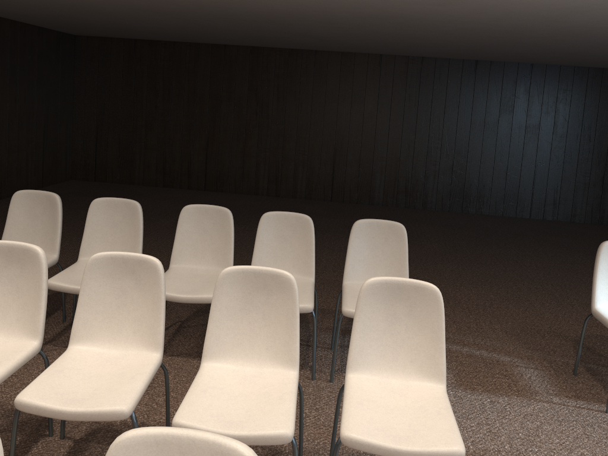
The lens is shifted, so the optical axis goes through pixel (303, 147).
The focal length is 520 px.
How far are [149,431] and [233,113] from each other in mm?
7602

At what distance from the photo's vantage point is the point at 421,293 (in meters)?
2.31

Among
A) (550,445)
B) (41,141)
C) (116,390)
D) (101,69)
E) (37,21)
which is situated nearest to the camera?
(116,390)

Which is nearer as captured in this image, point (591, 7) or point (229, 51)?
point (591, 7)

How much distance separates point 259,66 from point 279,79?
382 millimetres

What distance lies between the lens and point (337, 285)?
472 cm

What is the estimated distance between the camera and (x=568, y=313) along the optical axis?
14.6 feet

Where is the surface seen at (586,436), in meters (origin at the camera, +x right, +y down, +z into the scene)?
(1.49, 1.52, 2.74)

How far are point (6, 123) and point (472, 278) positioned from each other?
6310 millimetres

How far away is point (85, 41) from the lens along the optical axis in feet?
28.7

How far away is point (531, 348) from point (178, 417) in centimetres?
280

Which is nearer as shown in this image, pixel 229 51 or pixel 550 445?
pixel 550 445

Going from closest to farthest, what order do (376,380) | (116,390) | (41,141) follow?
(116,390)
(376,380)
(41,141)

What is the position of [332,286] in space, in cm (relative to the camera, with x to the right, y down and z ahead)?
(26, 125, 470)

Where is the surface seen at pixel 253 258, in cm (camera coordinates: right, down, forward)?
(-34, 74, 347)

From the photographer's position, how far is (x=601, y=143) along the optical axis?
8.18 m

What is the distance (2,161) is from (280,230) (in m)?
5.38

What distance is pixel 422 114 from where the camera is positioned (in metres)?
8.38

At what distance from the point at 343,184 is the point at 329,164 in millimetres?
395

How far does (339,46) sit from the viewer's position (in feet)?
25.0

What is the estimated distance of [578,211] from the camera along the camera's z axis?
8304 mm

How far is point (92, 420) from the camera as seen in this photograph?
1.93m

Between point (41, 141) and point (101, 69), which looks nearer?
point (41, 141)
